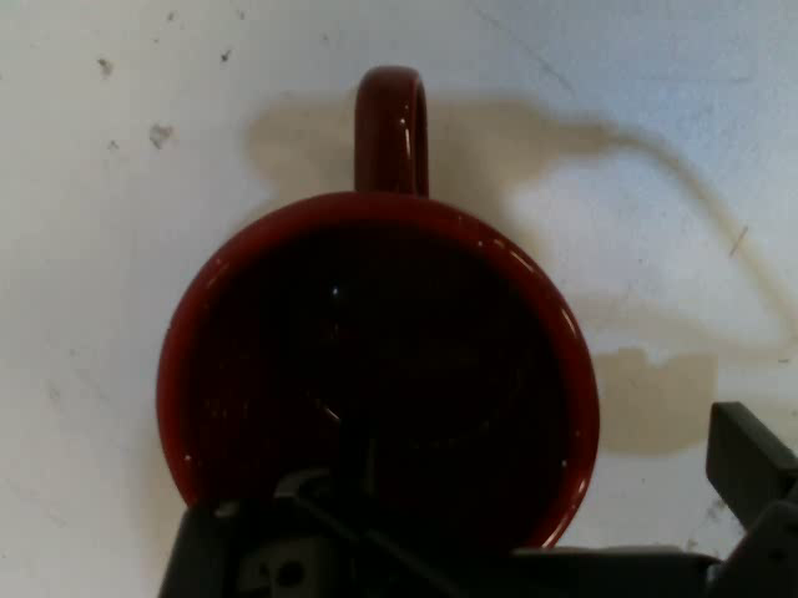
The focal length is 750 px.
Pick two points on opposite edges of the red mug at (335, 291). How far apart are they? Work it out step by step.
True span: about 8.5 cm
Opposite edges: (199, 272), (578, 327)
Span in the image = sqrt((578 - 199)^2 + (327 - 272)^2) = 383 px
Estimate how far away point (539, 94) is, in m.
0.239
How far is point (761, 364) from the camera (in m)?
0.244
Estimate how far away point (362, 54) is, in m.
0.243
